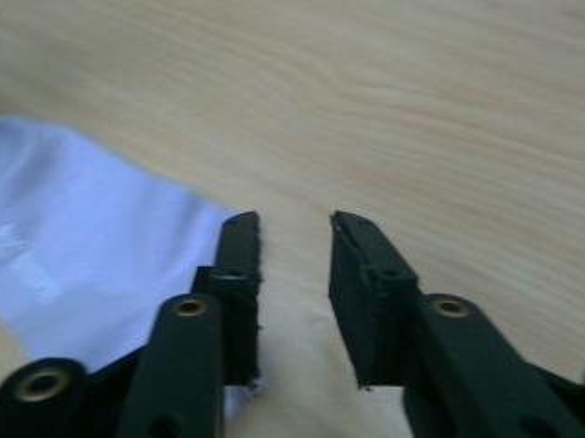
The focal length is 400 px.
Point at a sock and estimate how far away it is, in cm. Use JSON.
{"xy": [72, 238], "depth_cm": 17.1}
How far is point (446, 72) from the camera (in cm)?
20.1
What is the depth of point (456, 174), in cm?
16.7
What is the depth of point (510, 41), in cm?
20.7
